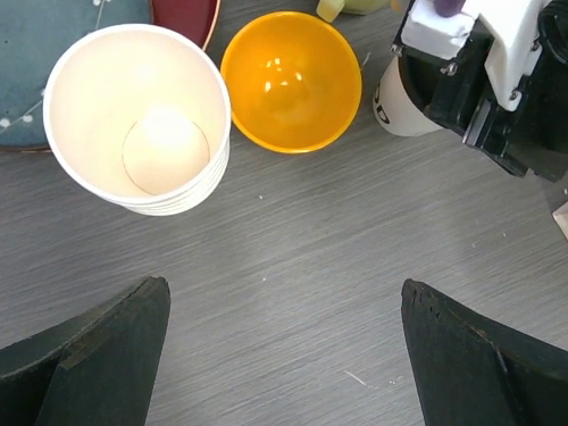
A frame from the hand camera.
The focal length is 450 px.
- The spot at (484, 235) — depth? Roughly is fine.
- about 428 mm
- Camera-to-spot at (165, 208) range? Roughly is fine.
- about 268 mm
- The spot at (398, 25) is how far from the camera? Roughly is fine.
- about 427 mm
- From the camera, how far is the spot at (6, 365)? Roughly is fine.
- about 76 mm
- Give the depth of the spot at (239, 59) relative to the camera. Roughly is fine.
- about 359 mm
- Estimate, in the real 3D scene, the distance from the spot at (283, 97) to the spot at (165, 208). Roughly is fine.
- about 168 mm
- Estimate the real-world distance between the spot at (398, 25) and the spot at (239, 59). Roughly is fine.
- about 169 mm
